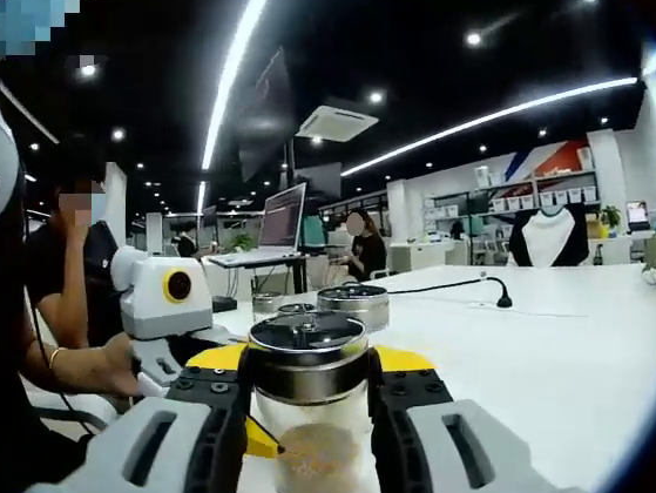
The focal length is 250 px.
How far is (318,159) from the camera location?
4.876 meters

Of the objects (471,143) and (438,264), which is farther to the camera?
(471,143)

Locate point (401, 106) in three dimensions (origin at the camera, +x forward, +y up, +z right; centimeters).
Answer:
(315.0, 206.7, 114.2)

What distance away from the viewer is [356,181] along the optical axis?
562.7 centimetres

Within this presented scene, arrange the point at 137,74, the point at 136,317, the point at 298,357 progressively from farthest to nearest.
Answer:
the point at 137,74, the point at 136,317, the point at 298,357

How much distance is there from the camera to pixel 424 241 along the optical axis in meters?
3.969

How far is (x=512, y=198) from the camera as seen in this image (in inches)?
153.32

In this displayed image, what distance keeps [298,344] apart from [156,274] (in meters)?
0.128

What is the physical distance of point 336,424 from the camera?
85mm

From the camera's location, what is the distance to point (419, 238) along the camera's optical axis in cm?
404.4

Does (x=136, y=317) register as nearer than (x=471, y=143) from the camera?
Yes

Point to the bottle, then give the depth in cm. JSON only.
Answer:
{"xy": [310, 425], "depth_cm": 8.3}

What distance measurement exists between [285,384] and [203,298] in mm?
134

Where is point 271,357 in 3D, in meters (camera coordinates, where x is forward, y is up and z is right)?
(0.088, -0.044, -0.021)

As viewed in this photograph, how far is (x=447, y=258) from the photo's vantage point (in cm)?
361.7

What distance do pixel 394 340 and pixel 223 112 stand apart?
315.1 cm

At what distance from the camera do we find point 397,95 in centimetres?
288.0

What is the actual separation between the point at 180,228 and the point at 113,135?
2.615 meters
